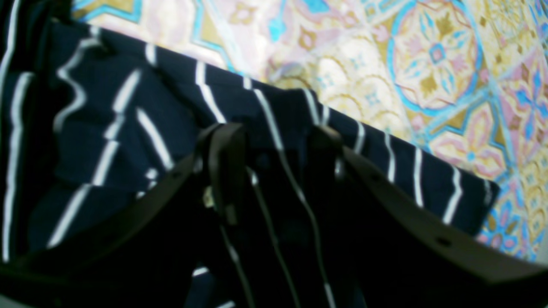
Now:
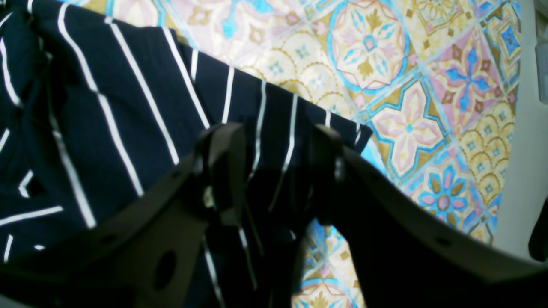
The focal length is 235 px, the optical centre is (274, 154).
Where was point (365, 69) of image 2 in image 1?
[428, 84]
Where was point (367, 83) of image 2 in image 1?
[428, 101]
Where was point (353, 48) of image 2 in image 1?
[417, 58]
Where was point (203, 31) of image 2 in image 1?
[245, 32]
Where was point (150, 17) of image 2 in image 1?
[186, 13]
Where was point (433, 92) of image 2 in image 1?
[501, 116]
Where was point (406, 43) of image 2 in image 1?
[478, 55]
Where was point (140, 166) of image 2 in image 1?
hidden
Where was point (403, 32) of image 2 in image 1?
[475, 42]
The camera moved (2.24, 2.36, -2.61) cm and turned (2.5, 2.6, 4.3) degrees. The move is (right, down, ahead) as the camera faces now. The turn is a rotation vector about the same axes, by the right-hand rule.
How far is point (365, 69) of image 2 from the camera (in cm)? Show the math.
Same point in image 1: (428, 84)
Lens distortion: small
With the camera's turn undone = (428, 84) rotated by (-2.5, -2.6, -4.3) degrees = (406, 86)
Disparity in x = 406 - 365 = 41 px
Pixels from centre = 406 - 274 = 132 px
Depth = (focal length · move right - pixels from centre · move ahead) / disparity = (235 · 2.24 - 132 · (-2.61)) / 41 = (526.4 - (-344.52)) / 41 = 870.92 / 41 = 21.2 cm
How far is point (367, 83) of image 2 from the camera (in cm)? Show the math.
Same point in image 1: (428, 101)
Lens distortion: small
With the camera's turn undone = (428, 101) rotated by (-2.5, -2.6, -4.3) degrees = (408, 102)
Disparity in x = 408 - 367 = 41 px
Pixels from centre = 408 - 274 = 134 px
Depth = (focal length · move right - pixels from centre · move ahead) / disparity = (235 · 2.24 - 134 · (-2.61)) / 41 = (526.4 - (-349.74)) / 41 = 876.14 / 41 = 21.4 cm
